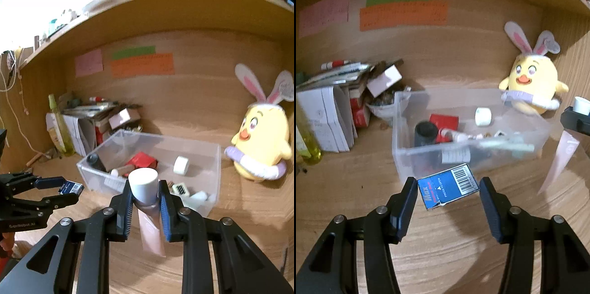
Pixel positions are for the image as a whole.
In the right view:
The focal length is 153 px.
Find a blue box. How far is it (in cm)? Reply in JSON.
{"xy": [447, 188], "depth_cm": 12.1}
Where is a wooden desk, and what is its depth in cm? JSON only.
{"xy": [350, 181], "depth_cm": 20.8}
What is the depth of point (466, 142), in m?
0.18
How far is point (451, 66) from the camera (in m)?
0.37
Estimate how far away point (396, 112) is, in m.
0.22
